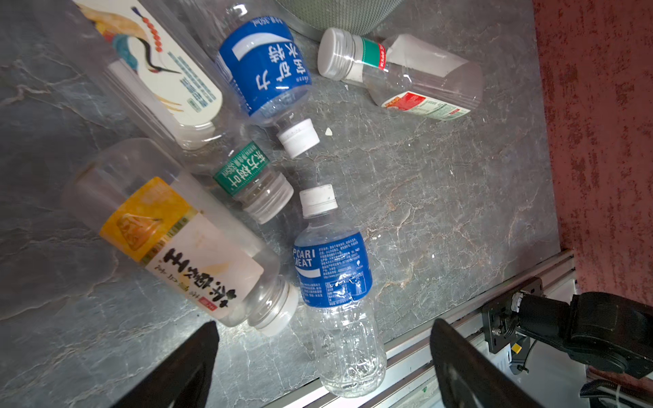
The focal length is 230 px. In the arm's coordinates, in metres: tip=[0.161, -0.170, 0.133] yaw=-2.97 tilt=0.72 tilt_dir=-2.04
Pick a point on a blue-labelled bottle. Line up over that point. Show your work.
Blue-labelled bottle: pixel (264, 67)
Spot straight below the gripper: (271, 291)
Error right in the image ~ -0.011 m
Error up in the image ~ 0.144 m
Image right, in the arm's axes = (cos(yaw), sin(yaw)) = (cos(-2.97), sin(-2.97)) = (-0.985, -0.171)
Image up, in the arm's axes = (-sin(yaw), cos(yaw)) = (0.171, -0.985)
Move = error right * image right + error up * image up = -0.011 * (-0.985, -0.171) + 0.144 * (0.171, -0.985) = (0.035, -0.140) m
Goal = tip + move = (0.161, -0.170) + (0.035, -0.140) = (0.196, -0.310) m
Distance to move = sqrt(0.035**2 + (-0.140)**2) = 0.144 m
Lined up already (within 0.02 m)? 0.144 >= 0.02, so no
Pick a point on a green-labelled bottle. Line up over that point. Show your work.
Green-labelled bottle: pixel (243, 172)
Spot straight below the gripper: (271, 291)
Error right in the image ~ -0.020 m
Error up in the image ~ 0.077 m
Image right, in the arm's axes = (cos(yaw), sin(yaw)) = (cos(-2.97), sin(-2.97)) = (-0.985, -0.171)
Image up, in the arm's axes = (-sin(yaw), cos(yaw)) = (0.171, -0.985)
Move = error right * image right + error up * image up = -0.020 * (-0.985, -0.171) + 0.077 * (0.171, -0.985) = (0.033, -0.072) m
Goal = tip + move = (0.161, -0.170) + (0.033, -0.072) = (0.194, -0.242) m
Distance to move = sqrt(0.033**2 + (-0.072)**2) = 0.079 m
Lined up already (within 0.02 m)? 0.079 >= 0.02, so no
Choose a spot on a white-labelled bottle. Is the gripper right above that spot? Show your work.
White-labelled bottle: pixel (159, 70)
Spot straight below the gripper: (271, 291)
Error right in the image ~ -0.069 m
Error up in the image ~ 0.124 m
Image right, in the arm's axes = (cos(yaw), sin(yaw)) = (cos(-2.97), sin(-2.97)) = (-0.985, -0.171)
Image up, in the arm's axes = (-sin(yaw), cos(yaw)) = (0.171, -0.985)
Move = error right * image right + error up * image up = -0.069 * (-0.985, -0.171) + 0.124 * (0.171, -0.985) = (0.089, -0.110) m
Goal = tip + move = (0.161, -0.170) + (0.089, -0.110) = (0.250, -0.280) m
Distance to move = sqrt(0.089**2 + (-0.110)**2) = 0.141 m
Lined up (within 0.02 m)? 0.141 >= 0.02, so no
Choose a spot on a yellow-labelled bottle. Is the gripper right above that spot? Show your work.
Yellow-labelled bottle: pixel (177, 240)
Spot straight below the gripper: (271, 291)
Error right in the image ~ -0.057 m
Error up in the image ~ 0.034 m
Image right, in the arm's axes = (cos(yaw), sin(yaw)) = (cos(-2.97), sin(-2.97)) = (-0.985, -0.171)
Image up, in the arm's axes = (-sin(yaw), cos(yaw)) = (0.171, -0.985)
Move = error right * image right + error up * image up = -0.057 * (-0.985, -0.171) + 0.034 * (0.171, -0.985) = (0.062, -0.024) m
Goal = tip + move = (0.161, -0.170) + (0.062, -0.024) = (0.223, -0.194) m
Distance to move = sqrt(0.062**2 + (-0.024)**2) = 0.066 m
Lined up (within 0.02 m)? 0.066 >= 0.02, so no
